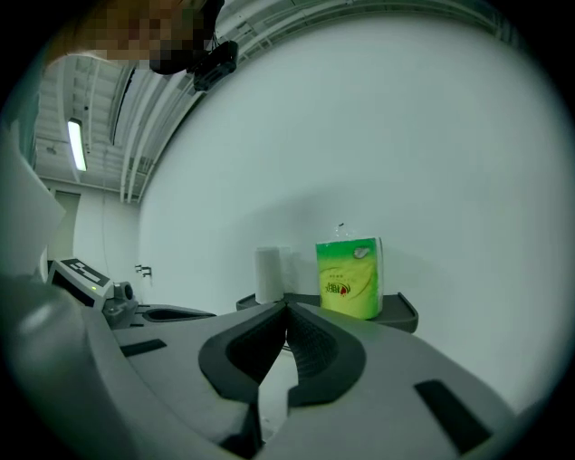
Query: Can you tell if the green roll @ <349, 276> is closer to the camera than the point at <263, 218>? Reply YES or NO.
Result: YES
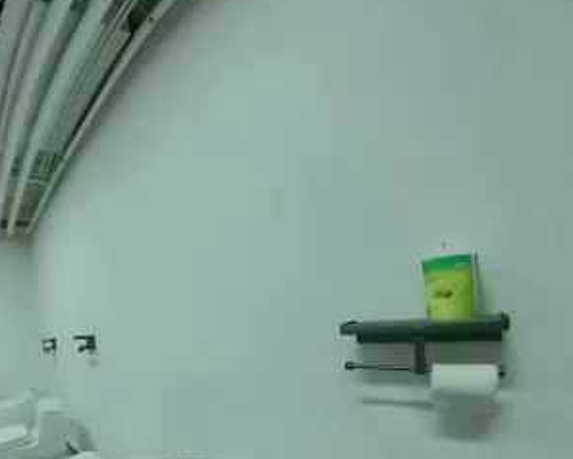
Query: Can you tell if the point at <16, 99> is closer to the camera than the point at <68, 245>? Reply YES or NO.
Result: YES
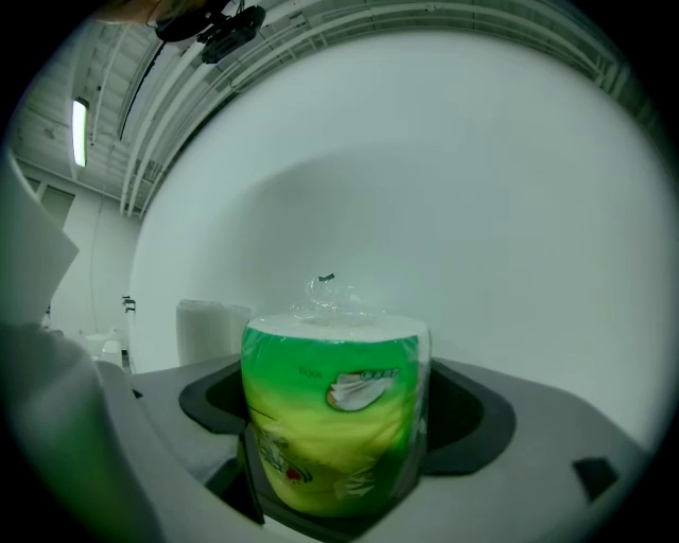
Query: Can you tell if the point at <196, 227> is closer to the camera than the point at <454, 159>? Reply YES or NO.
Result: NO
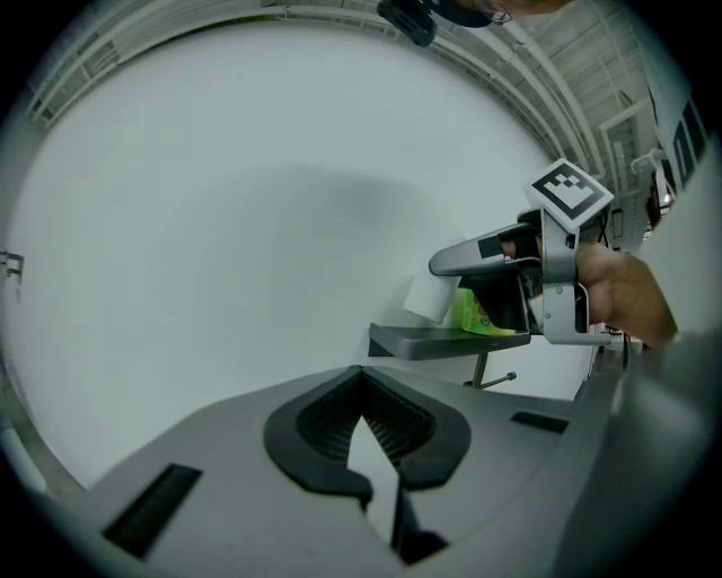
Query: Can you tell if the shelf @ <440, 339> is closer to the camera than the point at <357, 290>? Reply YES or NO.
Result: YES
